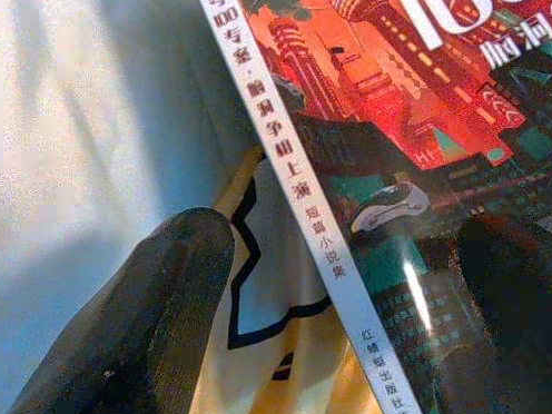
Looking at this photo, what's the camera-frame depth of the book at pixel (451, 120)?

113 millimetres.

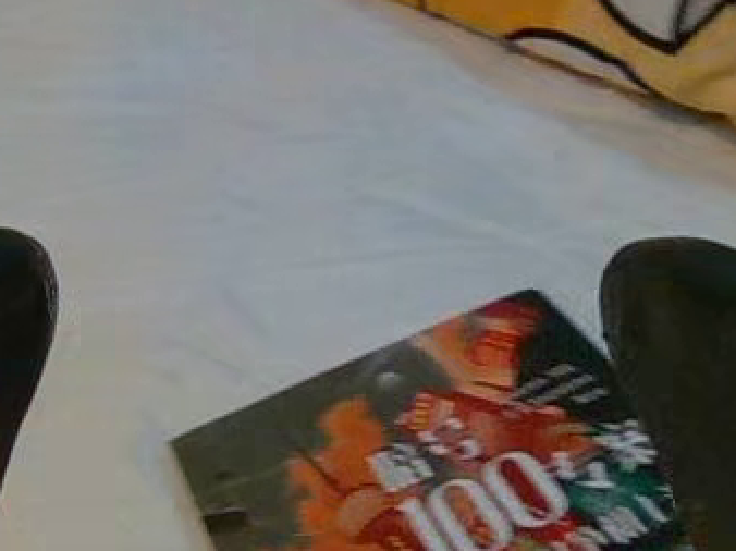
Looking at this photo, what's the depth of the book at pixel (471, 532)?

266 millimetres.

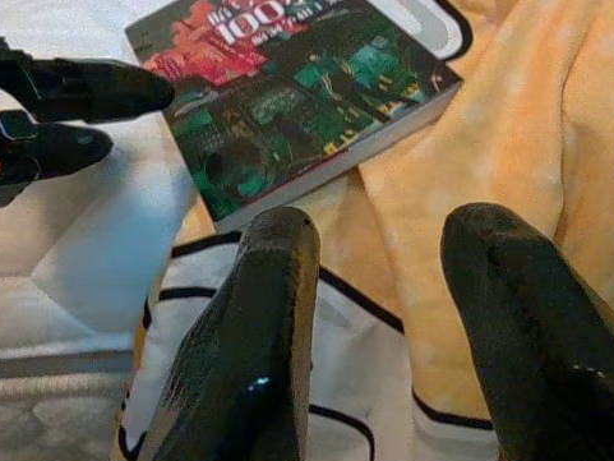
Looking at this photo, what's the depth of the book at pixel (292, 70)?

290 millimetres.

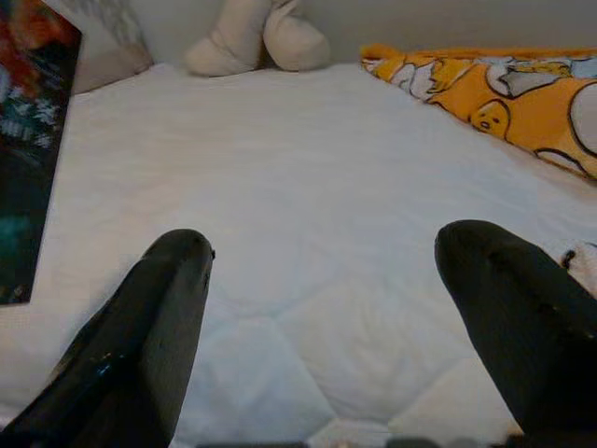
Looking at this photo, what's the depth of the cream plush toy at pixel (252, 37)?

1150 millimetres.

